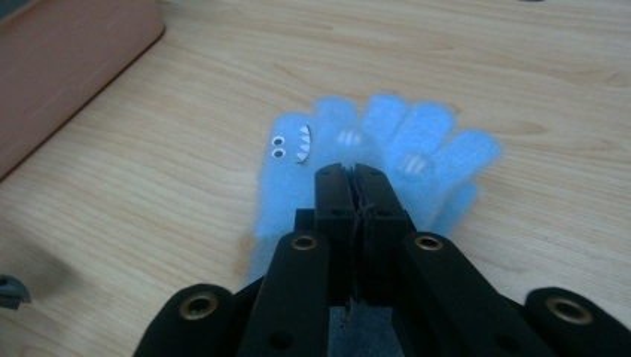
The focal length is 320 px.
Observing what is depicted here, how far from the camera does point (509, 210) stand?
0.17 metres

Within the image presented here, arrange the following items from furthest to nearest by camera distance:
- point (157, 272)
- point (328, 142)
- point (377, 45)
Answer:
point (377, 45) > point (328, 142) > point (157, 272)

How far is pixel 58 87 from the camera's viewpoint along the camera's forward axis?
0.22 metres

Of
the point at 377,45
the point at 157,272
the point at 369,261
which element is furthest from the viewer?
the point at 377,45

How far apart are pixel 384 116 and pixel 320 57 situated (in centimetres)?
8.1

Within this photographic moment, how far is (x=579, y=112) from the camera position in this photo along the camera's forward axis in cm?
20.0

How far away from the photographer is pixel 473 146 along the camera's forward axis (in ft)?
0.63

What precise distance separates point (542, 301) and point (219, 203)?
16.4 cm

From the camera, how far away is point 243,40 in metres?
0.28

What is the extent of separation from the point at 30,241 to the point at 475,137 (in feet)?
0.89

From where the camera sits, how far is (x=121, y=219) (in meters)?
0.19

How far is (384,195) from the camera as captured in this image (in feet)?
0.30

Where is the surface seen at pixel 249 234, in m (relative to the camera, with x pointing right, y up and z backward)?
(-0.036, -0.031, -0.177)

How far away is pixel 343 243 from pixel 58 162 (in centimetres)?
23.0

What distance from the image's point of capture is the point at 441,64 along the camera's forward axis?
23.6 cm

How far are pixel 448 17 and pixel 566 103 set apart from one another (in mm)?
117

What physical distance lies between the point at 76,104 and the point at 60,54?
0.121 ft

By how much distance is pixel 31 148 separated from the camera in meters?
0.22

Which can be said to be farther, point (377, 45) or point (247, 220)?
point (377, 45)

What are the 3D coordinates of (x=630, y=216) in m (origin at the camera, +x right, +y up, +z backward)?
(0.159, -0.019, -0.162)

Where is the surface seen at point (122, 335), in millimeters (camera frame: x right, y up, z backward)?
(-93, -76, -155)

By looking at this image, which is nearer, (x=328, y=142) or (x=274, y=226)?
(x=274, y=226)
